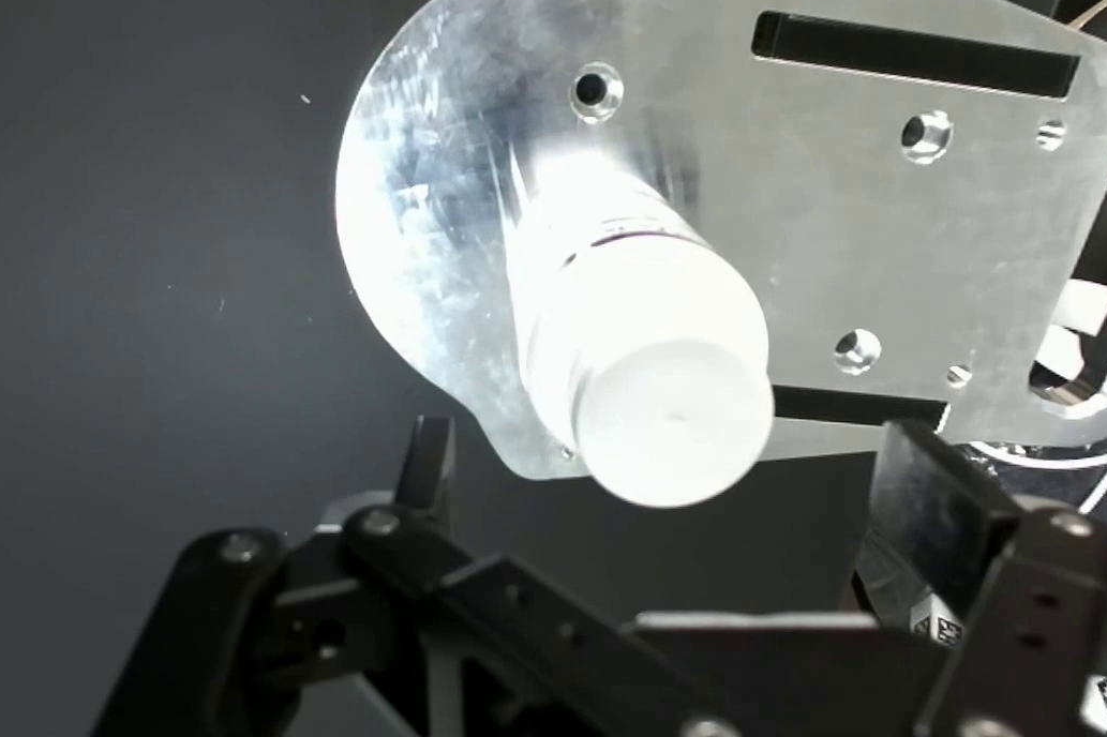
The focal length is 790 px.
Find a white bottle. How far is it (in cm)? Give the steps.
Position in the image: (640, 322)
Opposite edges: (544, 424), (715, 254)
Size in pixels = √((715 - 544)² + (424 - 254)²) = 241 px
Actual size ≈ 5.1 cm
Depth = focal length × actual size / size in pixels = 790 × 5.1 / 241 = 16.7 cm
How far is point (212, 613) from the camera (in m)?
0.093
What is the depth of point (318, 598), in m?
0.109
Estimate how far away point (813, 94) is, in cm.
22.5
